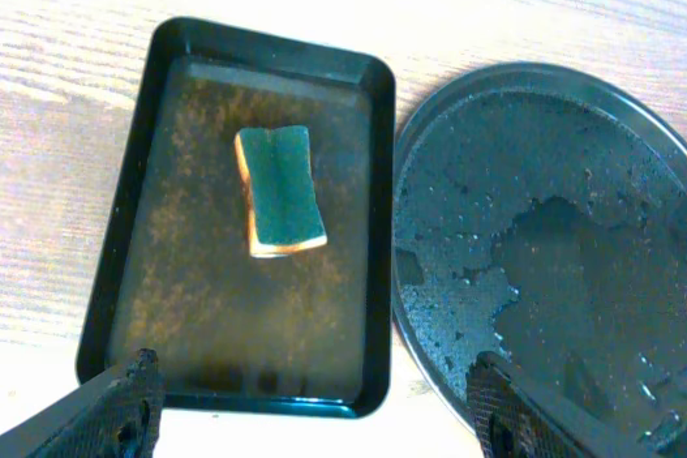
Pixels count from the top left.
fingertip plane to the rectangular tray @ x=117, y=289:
16.3 centimeters
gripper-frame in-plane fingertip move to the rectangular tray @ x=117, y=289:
left: 13.2 centimeters, then down: 9.1 centimeters
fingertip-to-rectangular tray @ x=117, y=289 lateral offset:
left: 13.2 centimeters
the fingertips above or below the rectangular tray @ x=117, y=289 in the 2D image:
below
